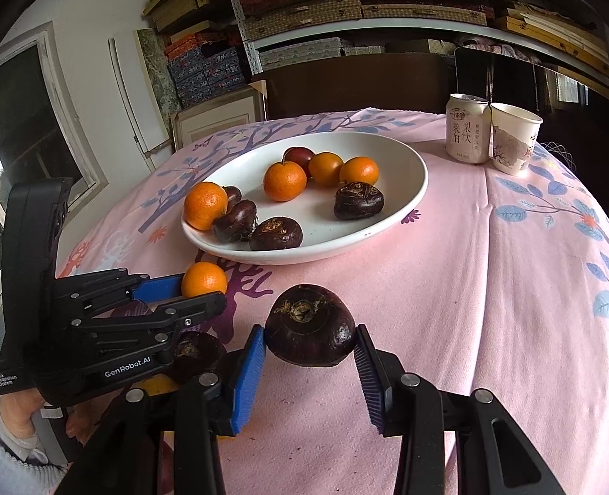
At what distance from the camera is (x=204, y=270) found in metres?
0.18

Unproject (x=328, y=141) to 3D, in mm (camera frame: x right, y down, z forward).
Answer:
(33, -148, 335)

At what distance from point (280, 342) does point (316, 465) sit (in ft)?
0.23

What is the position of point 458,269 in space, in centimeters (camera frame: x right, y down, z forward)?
(11.4, 1.4, 16.5)

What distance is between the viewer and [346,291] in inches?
6.90

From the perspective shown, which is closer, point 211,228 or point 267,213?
point 211,228

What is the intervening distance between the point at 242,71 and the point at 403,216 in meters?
1.37

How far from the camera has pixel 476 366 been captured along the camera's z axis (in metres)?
0.11

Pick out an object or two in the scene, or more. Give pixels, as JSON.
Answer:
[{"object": "water chestnut", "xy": [309, 324]}]

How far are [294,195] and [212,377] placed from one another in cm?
21.0

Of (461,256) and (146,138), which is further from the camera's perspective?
(146,138)

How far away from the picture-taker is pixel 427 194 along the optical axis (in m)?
0.24

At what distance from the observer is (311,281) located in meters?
0.19

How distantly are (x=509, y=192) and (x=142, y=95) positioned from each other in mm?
1670

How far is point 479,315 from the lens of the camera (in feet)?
0.44

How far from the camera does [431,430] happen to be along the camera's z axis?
47 mm

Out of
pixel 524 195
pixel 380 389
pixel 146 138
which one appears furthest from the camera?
pixel 146 138

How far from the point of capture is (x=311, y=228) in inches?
8.87
